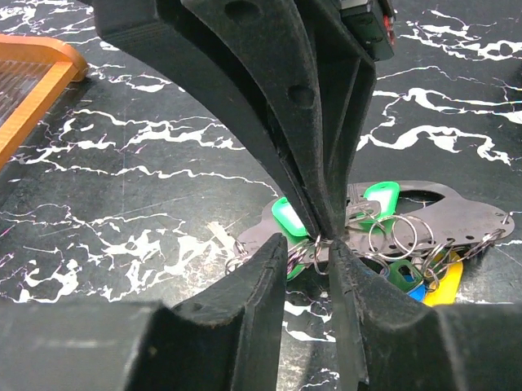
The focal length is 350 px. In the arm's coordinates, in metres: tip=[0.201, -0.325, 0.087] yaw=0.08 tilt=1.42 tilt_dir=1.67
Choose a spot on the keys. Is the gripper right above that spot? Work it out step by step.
Keys: pixel (381, 195)
Spot straight below the gripper: (312, 262)
Offset right in the picture ≈ 0.039 m
Offset up in the picture ≈ 0.048 m
Picture right, in the arm's axes = (cos(yaw), sin(yaw)) = (cos(0.08), sin(0.08)) = (0.997, 0.080)
Picture up, in the arm's axes = (-sin(yaw), cos(yaw)) = (-0.080, 0.997)
Move = offset right × picture right + offset up × picture up = 0.039 × (0.997, 0.080) + 0.048 × (-0.080, 0.997) = (0.035, 0.051) m
Goal = tip + move = (0.201, -0.325) + (0.035, 0.051) = (0.236, -0.274) m
Distance to move = √(0.035² + 0.051²) = 0.062 m
Lined up (within 0.02 m)? 0.062 ≥ 0.02, so no
